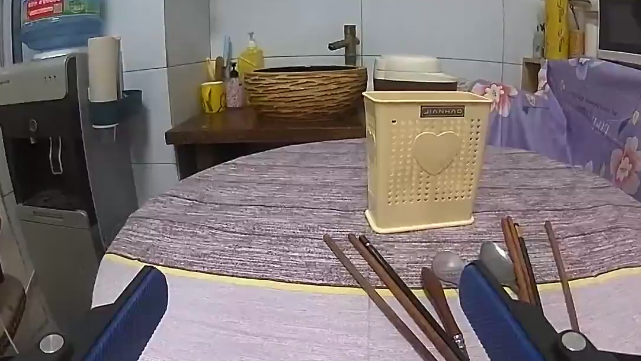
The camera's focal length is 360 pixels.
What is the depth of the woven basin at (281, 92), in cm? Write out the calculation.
True size ~ 14.4 cm
Edges: (305, 67), (306, 118)
Size in pixels = sqrt((306 - 305)**2 + (118 - 67)**2) = 51 px
Distance from the camera = focal length * true size / size in pixels = 360 * 14.4 / 51 = 101.6 cm
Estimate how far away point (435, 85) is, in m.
0.891
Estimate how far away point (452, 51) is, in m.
1.333
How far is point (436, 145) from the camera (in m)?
0.384
